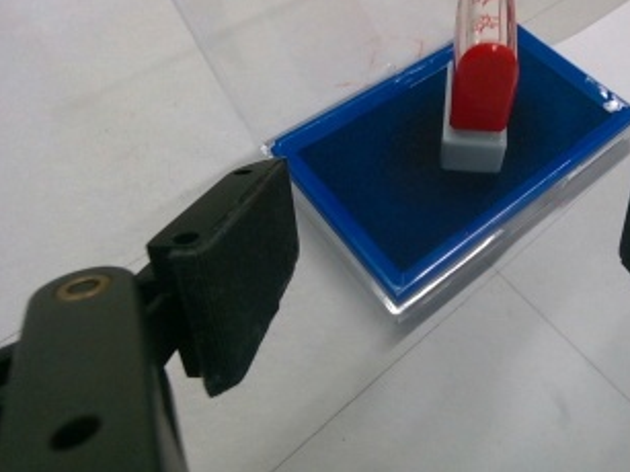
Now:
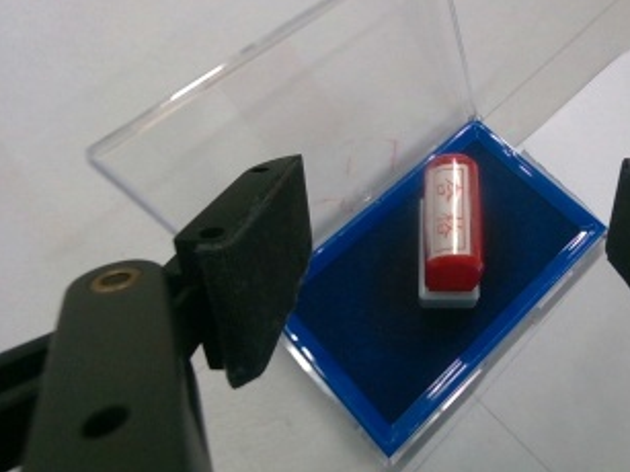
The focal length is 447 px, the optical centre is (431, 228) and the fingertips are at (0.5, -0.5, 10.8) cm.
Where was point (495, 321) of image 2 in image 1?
[520, 186]
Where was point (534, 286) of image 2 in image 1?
[563, 157]
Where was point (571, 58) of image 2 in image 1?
out of view
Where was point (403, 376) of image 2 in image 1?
[417, 229]
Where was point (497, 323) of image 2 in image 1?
[522, 188]
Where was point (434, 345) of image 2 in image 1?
[452, 204]
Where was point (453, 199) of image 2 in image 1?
[489, 4]
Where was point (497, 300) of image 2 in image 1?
[523, 169]
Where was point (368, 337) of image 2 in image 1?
[382, 190]
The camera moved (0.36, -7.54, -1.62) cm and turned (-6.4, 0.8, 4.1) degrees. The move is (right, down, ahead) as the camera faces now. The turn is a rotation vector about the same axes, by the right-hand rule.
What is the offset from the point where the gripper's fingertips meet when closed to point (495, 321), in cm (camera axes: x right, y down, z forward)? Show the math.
Match in image 1: (520, 186)
Lens distortion: small
Without the rotation = (520, 186) rotated by (6.4, -0.8, -4.1) degrees = (510, 129)
Parallax in y = 129 - 321 = -192 px
Pixels from centre = 129 - 228 = -99 px
Depth = (focal length * move down - pixels from centre * move ahead) / parallax = (447 * (-7.54) - (-99) * (-1.62)) / (-192) = (-3370.38 - 160.38) / (-192) = -3530.76 / (-192) = 18.4 cm
Right of the camera = (x - centre x) * depth / focal length = (495 - 431) * 18.4 / 447 = 2.6 cm
Down from the camera = (y - centre y) * depth / focal length = (321 - 228) * 18.4 / 447 = 3.8 cm
Offset = (right, down, depth) - fingertips = (2.6, 3.8, 18.4) - (0.5, -0.5, 10.8) = (2.1, 4.3, 7.6) cm
Is that point where the fingertips would close? no
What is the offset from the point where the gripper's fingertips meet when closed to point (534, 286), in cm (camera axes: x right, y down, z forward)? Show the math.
Match in image 1: (563, 157)
Lens distortion: small
Without the rotation = (563, 157) rotated by (6.4, -0.8, -4.1) degrees = (552, 96)
Parallax in y = 96 - 286 = -190 px
Pixels from centre = 96 - 228 = -132 px
Depth = (focal length * move down - pixels from centre * move ahead) / parallax = (447 * (-7.54) - (-132) * (-1.62)) / (-190) = (-3370.38 - 213.84) / (-190) = -3584.22 / (-190) = 18.9 cm
Right of the camera = (x - centre x) * depth / focal length = (534 - 431) * 18.9 / 447 = 4.4 cm
Down from the camera = (y - centre y) * depth / focal length = (286 - 228) * 18.9 / 447 = 2.5 cm
Offset = (right, down, depth) - fingertips = (4.4, 2.5, 18.9) - (0.5, -0.5, 10.8) = (3.9, 3.0, 8.1) cm
Is that point where the fingertips would close? no
